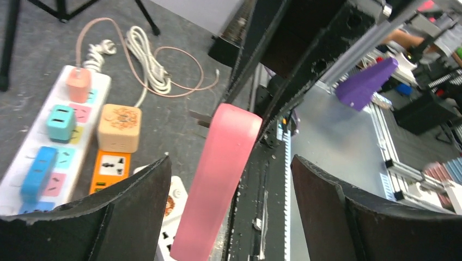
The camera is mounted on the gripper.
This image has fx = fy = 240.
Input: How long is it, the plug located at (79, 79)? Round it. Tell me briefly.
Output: The overall length of the plug located at (79, 79) works out to 0.06 m.
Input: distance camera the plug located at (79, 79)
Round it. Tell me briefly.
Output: From the lens, the plug located at (79, 79) is about 0.38 m away.
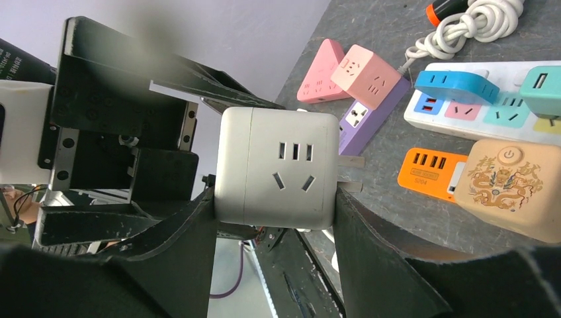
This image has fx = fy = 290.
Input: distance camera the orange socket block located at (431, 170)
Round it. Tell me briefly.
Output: From the lens, the orange socket block located at (431, 170) is about 0.31 m away.
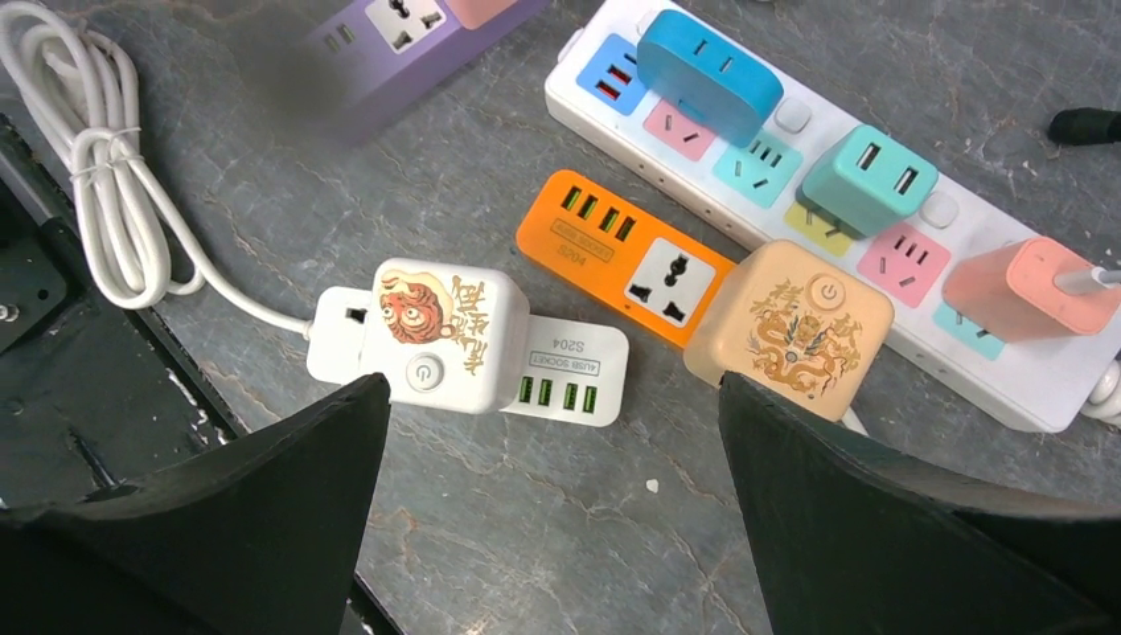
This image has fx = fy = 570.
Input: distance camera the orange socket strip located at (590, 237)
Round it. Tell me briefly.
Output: From the lens, the orange socket strip located at (590, 237) is about 0.28 m away.
